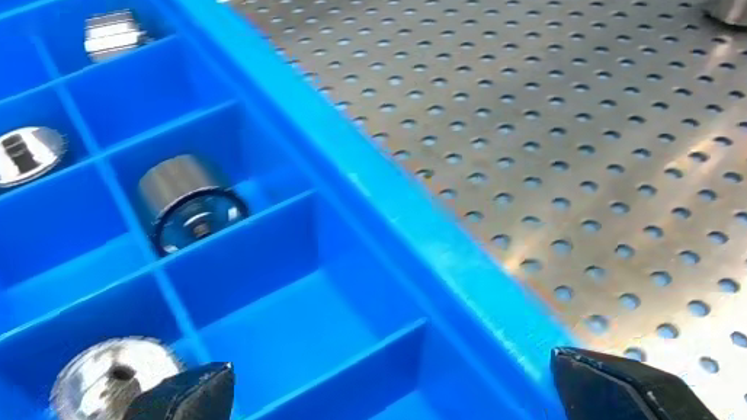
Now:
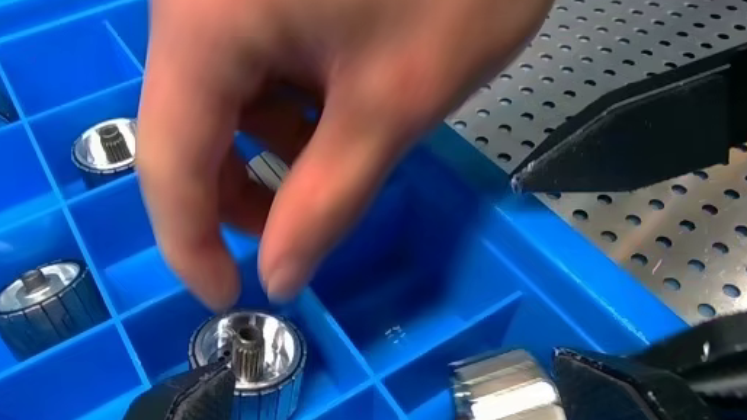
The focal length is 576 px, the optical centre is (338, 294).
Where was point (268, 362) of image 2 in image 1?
hidden
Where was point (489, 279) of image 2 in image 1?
[396, 302]
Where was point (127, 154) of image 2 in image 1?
[33, 165]
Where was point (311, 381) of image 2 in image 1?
hidden
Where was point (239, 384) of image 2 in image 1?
out of view
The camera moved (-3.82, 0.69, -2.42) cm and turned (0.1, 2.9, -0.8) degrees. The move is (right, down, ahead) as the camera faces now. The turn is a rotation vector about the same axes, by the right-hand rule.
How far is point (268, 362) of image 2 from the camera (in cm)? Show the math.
Same point in image 1: hidden, so can't triangulate
Estimated depth ≈ 16.4 cm
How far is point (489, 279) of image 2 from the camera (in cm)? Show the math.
Same point in image 1: (396, 302)
Lens distortion: small
Corrected for the turn = (396, 302) rotated by (-0.1, -2.9, 0.8) degrees = (367, 304)
Parallax in x = 367 − 489 = -122 px
Pixels from centre = 367 − 338 = 29 px
Depth = (focal length × move right − pixels from centre × move ahead) ÷ parallax = (576 × (-3.82) − 29 × (-2.42)) ÷ (-122) = (-2200.32 − (-70.18)) ÷ (-122) = -2130.14 ÷ (-122) = 17.5 cm
